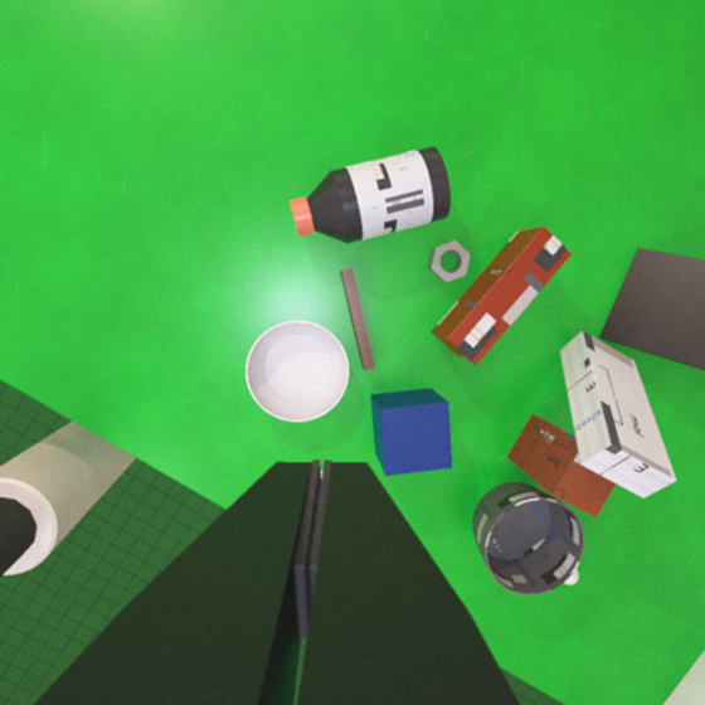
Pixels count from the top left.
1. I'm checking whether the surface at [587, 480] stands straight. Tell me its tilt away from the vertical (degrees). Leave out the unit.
90
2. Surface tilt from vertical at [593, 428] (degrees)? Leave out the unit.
0
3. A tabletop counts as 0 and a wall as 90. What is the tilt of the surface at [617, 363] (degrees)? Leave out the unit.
54
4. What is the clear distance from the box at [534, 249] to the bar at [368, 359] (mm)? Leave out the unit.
60
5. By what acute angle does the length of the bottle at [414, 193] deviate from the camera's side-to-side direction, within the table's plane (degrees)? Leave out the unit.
14
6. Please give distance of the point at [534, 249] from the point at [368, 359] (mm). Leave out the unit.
168
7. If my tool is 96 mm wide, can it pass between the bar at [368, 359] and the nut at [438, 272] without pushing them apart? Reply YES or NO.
NO
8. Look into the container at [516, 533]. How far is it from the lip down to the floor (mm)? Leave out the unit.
47
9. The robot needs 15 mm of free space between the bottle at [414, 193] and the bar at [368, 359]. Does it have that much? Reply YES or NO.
YES
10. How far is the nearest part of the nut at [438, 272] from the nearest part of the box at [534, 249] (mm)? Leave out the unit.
14
